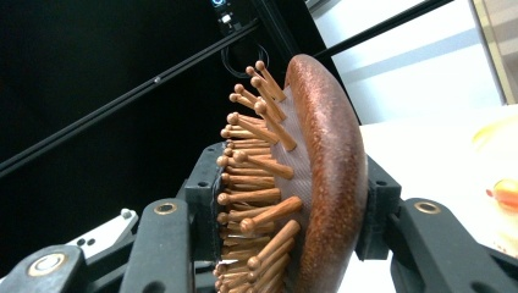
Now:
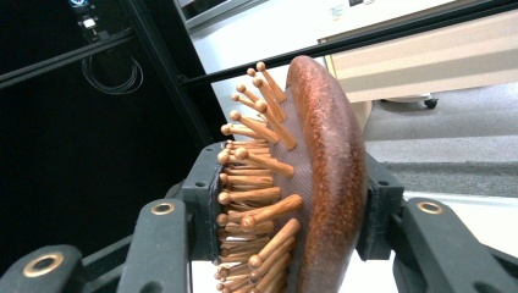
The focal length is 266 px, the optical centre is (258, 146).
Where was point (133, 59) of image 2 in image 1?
[259, 44]
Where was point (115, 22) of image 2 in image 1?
[245, 14]
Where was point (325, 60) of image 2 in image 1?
[472, 5]
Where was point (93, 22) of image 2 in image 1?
[229, 17]
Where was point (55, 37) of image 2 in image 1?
[203, 34]
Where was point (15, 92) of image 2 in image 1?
[179, 80]
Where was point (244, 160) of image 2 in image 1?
moved
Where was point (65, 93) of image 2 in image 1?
[210, 79]
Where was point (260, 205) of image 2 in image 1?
moved
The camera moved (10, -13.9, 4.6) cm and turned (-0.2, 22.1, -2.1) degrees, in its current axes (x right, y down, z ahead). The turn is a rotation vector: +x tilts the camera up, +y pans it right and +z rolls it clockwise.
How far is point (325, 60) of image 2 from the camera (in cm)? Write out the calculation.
In image 1: (472, 5)
Lens distortion: small
With the camera's turn undone = (472, 5) rotated by (0.2, -22.1, 2.1) degrees = (342, 35)
Parallax in y = 35 − 60 = -25 px
Pixels from centre = 35 − 146 = -111 px
Depth = (focal length × move down − pixels from centre × move ahead) ÷ parallax = (266 × (-13.9) − (-111) × 4.6) ÷ (-25) = (-3697.4 − (-510.6)) ÷ (-25) = -3186.8 ÷ (-25) = 127.5 cm
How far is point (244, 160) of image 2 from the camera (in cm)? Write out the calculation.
In image 1: it moved, so can't triangulate
Depth ≈ 9.3 cm
